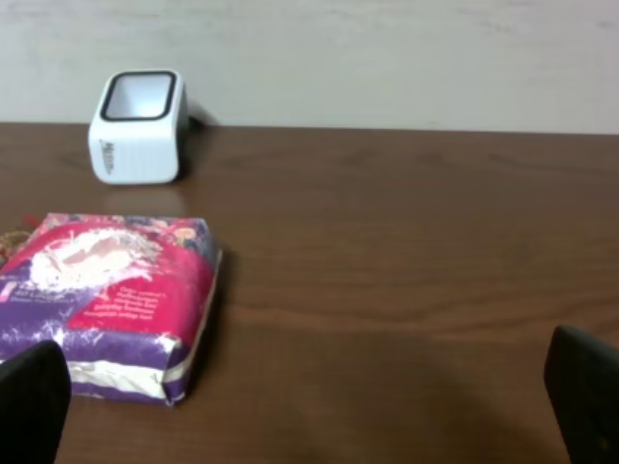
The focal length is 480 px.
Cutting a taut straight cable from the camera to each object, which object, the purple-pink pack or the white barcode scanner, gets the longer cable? the white barcode scanner
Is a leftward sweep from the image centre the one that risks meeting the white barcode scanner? yes
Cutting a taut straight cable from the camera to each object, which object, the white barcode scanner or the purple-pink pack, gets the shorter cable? the purple-pink pack
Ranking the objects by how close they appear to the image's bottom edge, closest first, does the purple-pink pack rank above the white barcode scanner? yes
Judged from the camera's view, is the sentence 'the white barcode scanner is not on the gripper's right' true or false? true
